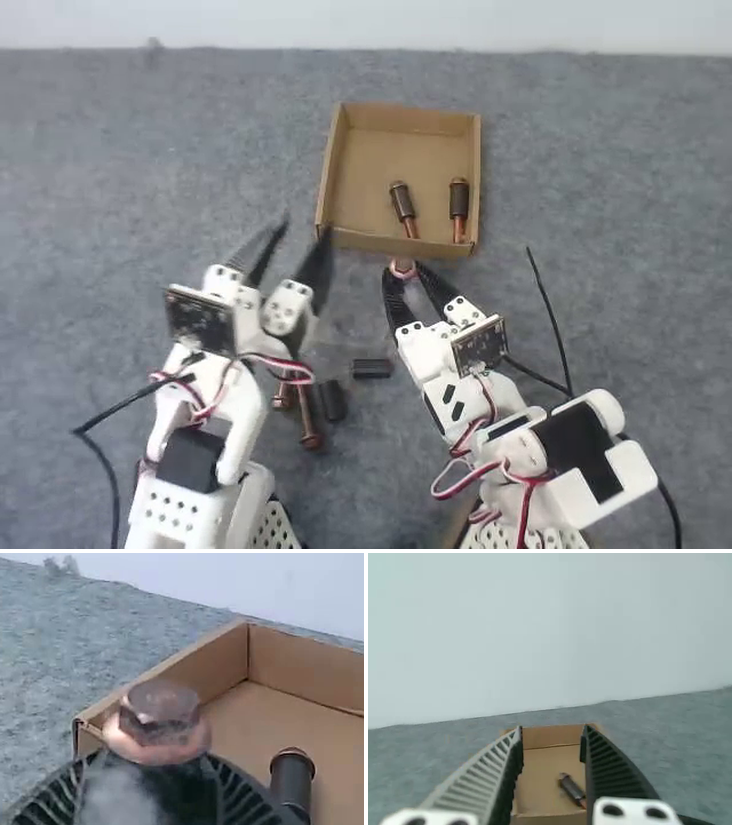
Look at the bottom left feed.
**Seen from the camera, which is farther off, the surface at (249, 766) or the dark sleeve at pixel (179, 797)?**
the surface at (249, 766)

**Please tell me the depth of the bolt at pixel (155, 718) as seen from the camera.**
~9.5 cm

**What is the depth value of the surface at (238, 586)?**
~44.6 cm

